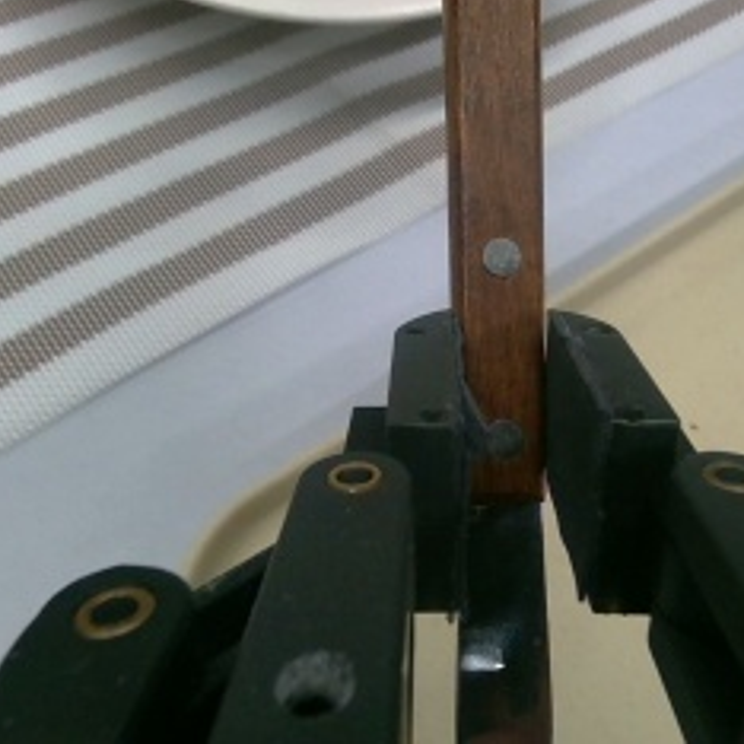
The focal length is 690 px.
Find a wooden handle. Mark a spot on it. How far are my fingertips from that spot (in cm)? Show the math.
Where the fingertips would meet: pixel (494, 375), depth ≈ 11.2 cm
Wooden handle: pixel (494, 252), depth ≈ 9.9 cm
Ahead = object depth - fingertip depth = 9.9 - 11.2 = -1.3 cm
Right of the fingertips ≈ -0.1 cm
Down from the fingertips ≈ -1.8 cm
Straight-line distance = sqrt(ahead^2 + right^2 + down^2) = sqrt((-1.3)^2 + (-0.1)^2 + (-1.8)^2) = 2.2 cm
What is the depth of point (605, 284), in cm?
20.8
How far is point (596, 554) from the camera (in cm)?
8.0
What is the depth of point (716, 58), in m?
0.27
